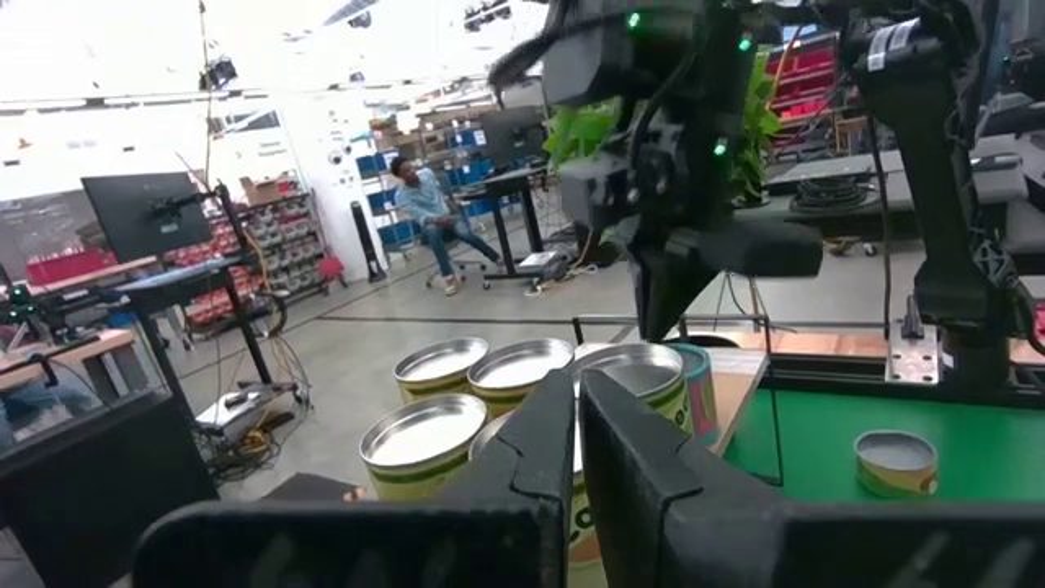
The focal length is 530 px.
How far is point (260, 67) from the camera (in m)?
4.937
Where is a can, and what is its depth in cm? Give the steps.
Pixel: (415, 443)
Edge pixels: (369, 472), (486, 421)
Span in pixels = √((486 - 369)² + (472 - 421)²) = 128 px
Real span ≈ 6.0 cm
Depth = focal length · real span / span in pixels = 530 · 6.0 / 128 = 24.8 cm
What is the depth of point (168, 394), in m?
2.152
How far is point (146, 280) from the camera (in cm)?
271.7
